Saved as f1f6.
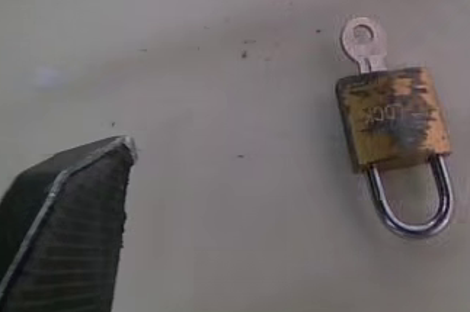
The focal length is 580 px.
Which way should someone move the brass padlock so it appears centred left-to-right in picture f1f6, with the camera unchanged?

left

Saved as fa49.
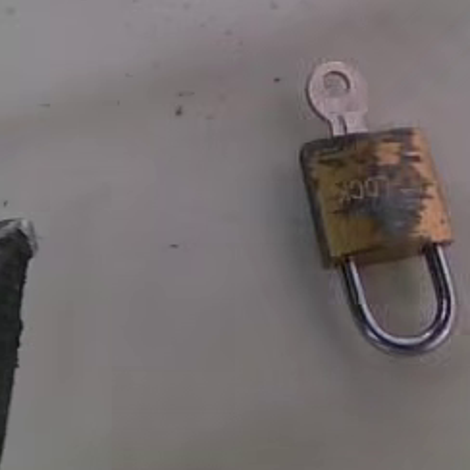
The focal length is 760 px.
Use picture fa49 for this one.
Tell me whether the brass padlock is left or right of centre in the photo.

right

